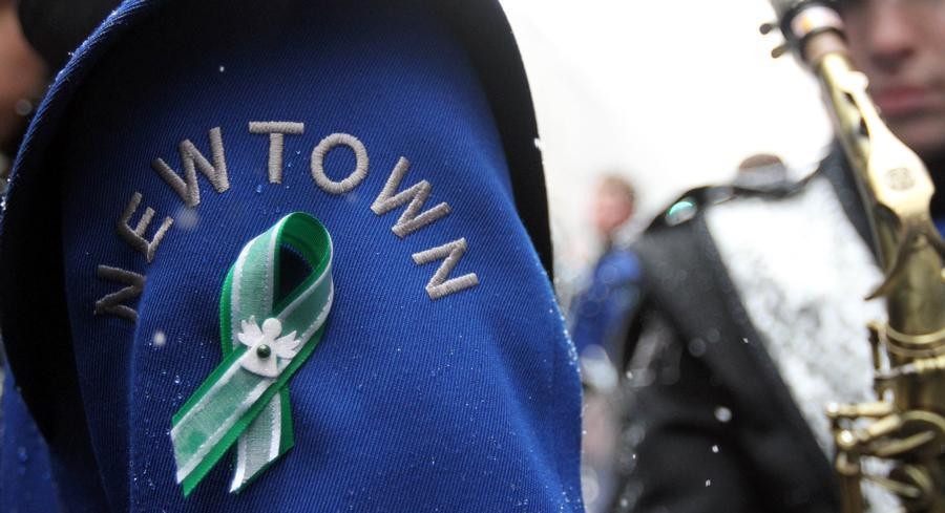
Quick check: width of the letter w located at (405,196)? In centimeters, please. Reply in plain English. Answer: About 1.7 centimeters, judging by the image.
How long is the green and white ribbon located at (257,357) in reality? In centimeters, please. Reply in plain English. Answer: It's 8.1 centimeters long.
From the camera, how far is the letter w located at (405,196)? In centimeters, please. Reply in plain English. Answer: It's roughly 45.1 centimeters from the lens.
